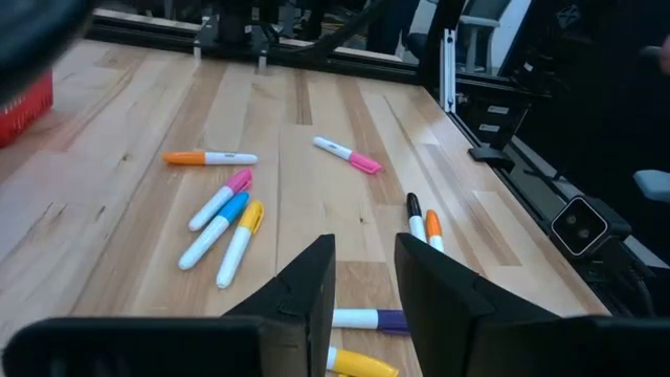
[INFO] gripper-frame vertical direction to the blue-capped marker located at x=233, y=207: down
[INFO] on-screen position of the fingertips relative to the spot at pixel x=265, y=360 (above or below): above
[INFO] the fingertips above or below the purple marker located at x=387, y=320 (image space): above
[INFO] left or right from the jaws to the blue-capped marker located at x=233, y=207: left
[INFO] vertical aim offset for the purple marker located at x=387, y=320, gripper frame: down: 0.101 m
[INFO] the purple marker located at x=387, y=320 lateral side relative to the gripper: right
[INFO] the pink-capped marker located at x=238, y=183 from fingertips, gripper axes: left: 0.101 m / down: 0.043 m / forward: 0.195 m
